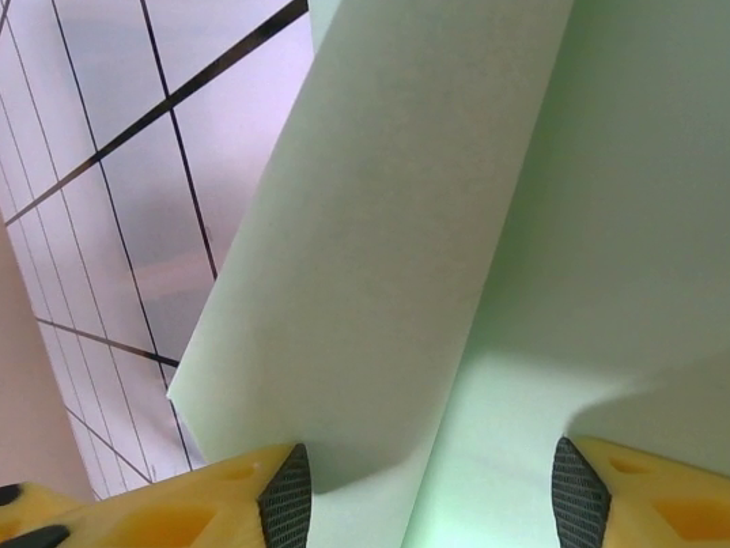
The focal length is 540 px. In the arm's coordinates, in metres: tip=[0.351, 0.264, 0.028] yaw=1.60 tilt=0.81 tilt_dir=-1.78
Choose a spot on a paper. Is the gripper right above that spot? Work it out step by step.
Paper: at (326, 346)
Spot straight below the gripper: (496, 427)
Error right in the picture ≈ -0.015 m
Error up in the picture ≈ 0.022 m
Picture right, in the arm's axes = (cos(yaw), sin(yaw)) = (cos(1.60), sin(1.60)) = (-0.029, 1.000)
Picture up, in the arm's axes = (-sin(yaw), cos(yaw)) = (-1.000, -0.029)
Move = error right × picture right + error up × picture up = -0.015 × (-0.029, 1.000) + 0.022 × (-1.000, -0.029) = (-0.022, -0.016) m
New position = tip + move = (0.351, 0.264) + (-0.022, -0.016) = (0.329, 0.248) m
Length of the move = √((-0.022)² + (-0.016)²) = 0.027 m
Lined up (within 0.02 m)? 0.027 ≥ 0.02, so no
